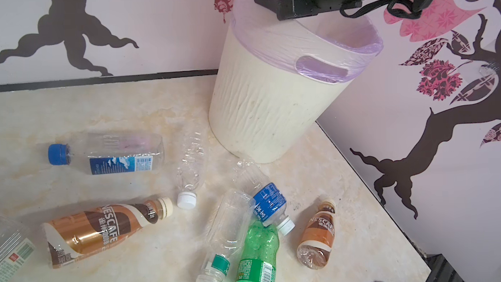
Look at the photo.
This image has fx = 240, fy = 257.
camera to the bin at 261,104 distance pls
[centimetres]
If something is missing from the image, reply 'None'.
42.7 centimetres

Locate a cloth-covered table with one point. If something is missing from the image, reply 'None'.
None

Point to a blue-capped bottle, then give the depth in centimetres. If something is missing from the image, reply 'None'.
111,157, 37.7 centimetres

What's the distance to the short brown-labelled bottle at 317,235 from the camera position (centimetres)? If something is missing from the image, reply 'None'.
45.1 centimetres

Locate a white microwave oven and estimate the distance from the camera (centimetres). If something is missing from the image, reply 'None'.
None

